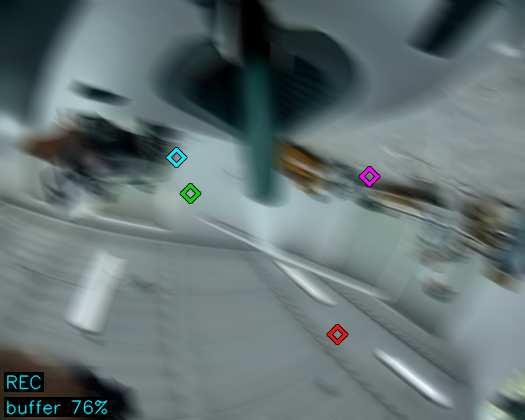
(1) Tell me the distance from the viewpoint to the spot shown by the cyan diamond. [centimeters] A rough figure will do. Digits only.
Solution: 211
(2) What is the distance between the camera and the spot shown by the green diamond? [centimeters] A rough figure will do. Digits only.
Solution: 234
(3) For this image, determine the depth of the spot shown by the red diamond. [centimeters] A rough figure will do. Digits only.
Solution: 152
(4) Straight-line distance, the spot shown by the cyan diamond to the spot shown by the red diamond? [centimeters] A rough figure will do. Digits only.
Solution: 344
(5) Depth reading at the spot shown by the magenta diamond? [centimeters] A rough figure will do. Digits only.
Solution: 246
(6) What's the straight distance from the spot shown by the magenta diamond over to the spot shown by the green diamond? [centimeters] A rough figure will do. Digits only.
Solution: 318
